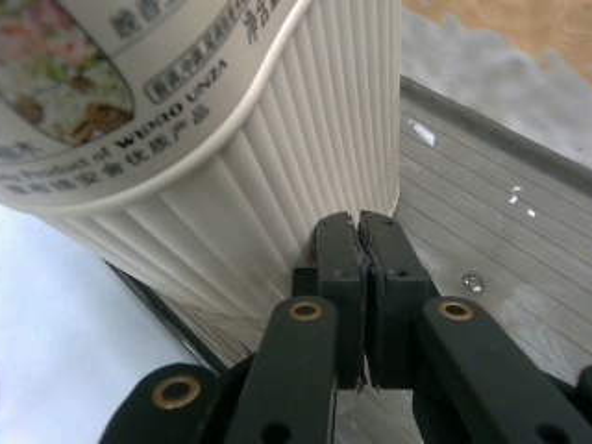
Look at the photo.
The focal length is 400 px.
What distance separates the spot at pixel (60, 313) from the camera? 18.2 centimetres
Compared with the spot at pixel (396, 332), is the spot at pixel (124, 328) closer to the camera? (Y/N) N
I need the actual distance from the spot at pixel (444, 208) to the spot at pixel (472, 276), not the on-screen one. 3.2 centimetres
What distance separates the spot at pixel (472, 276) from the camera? 15.3 centimetres
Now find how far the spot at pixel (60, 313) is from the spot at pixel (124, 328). 3.4 centimetres
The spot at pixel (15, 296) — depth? 19.1 centimetres
